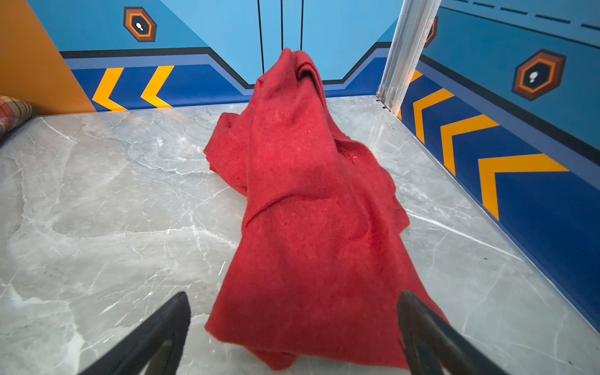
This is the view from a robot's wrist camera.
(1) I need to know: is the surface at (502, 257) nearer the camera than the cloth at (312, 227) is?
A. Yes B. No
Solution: B
